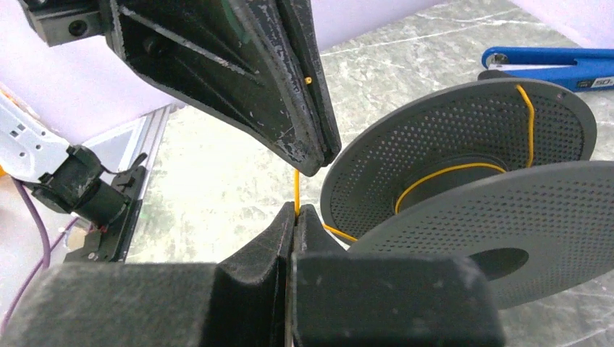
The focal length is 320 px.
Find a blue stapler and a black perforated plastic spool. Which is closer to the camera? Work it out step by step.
Blue stapler: at (576, 68), depth ≈ 36.7 cm
Black perforated plastic spool: at (470, 118), depth ≈ 18.6 cm
Compare the depths: 18.6 < 36.7
Answer: black perforated plastic spool
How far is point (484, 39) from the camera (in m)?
0.495
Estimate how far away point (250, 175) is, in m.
0.487
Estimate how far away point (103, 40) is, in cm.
60.6
